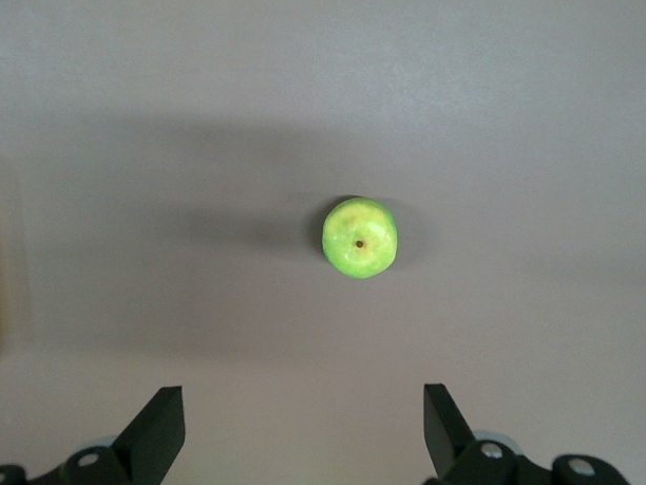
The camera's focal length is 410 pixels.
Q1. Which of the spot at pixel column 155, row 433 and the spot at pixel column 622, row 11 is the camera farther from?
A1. The spot at pixel column 622, row 11.

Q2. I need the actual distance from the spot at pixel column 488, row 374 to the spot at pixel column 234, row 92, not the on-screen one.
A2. 45cm.

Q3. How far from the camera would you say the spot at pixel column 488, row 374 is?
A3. 52cm.

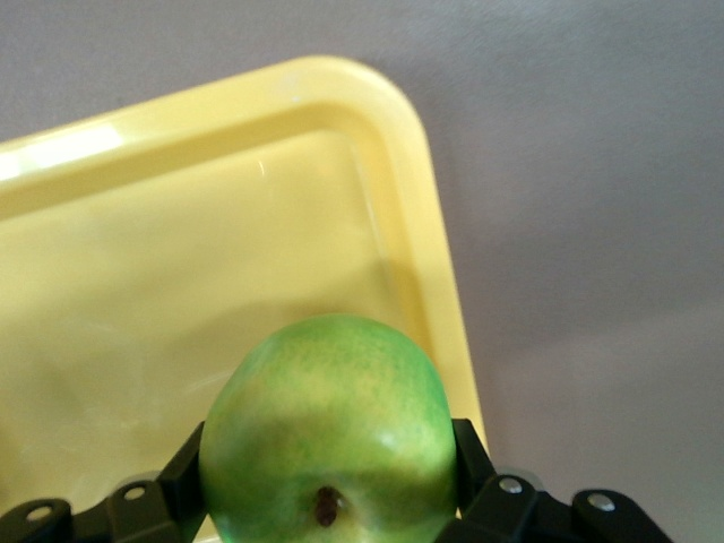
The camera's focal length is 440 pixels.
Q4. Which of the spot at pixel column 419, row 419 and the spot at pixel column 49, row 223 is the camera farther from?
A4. The spot at pixel column 49, row 223.

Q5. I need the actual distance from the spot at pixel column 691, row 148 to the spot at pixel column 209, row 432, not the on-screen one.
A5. 22cm.

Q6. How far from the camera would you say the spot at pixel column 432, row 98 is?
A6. 17cm.

